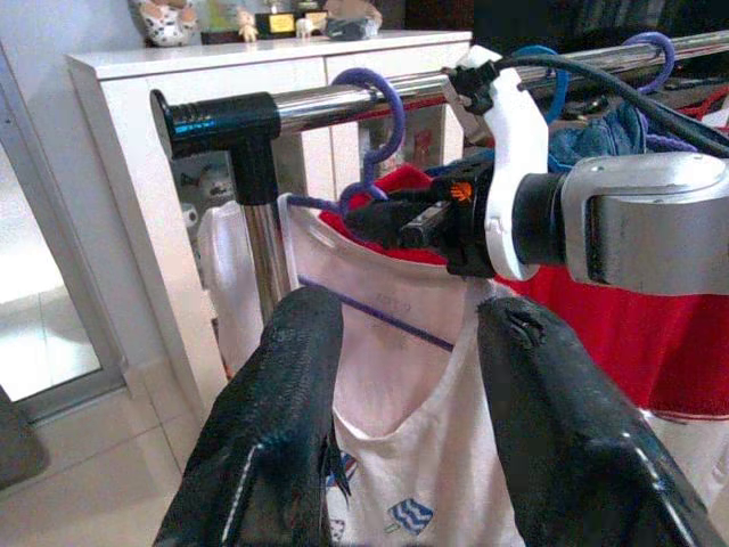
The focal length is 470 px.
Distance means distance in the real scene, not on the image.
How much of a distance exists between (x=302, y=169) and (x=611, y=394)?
849mm

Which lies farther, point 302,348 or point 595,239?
point 595,239

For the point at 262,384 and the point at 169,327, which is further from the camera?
the point at 169,327

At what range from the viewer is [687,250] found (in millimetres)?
181

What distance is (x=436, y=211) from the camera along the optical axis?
24.1 centimetres

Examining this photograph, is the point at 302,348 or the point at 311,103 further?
the point at 311,103

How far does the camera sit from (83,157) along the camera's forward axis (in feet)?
3.083

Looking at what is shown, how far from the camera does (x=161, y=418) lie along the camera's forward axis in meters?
1.080

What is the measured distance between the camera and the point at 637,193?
18.4cm

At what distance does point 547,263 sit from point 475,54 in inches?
4.31

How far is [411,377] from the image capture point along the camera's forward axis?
1.242ft

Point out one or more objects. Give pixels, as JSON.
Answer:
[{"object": "purple hanger", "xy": [398, 115]}]

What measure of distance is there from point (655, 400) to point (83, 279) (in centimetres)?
114.7

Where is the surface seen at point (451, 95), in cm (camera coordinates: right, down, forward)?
(4.6, -9.4, 23.7)

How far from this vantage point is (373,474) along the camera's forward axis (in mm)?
391

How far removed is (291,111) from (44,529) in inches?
40.92

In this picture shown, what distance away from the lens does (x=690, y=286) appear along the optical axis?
7.37 inches

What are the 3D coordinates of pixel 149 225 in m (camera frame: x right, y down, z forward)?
(-0.366, -0.087, 0.785)
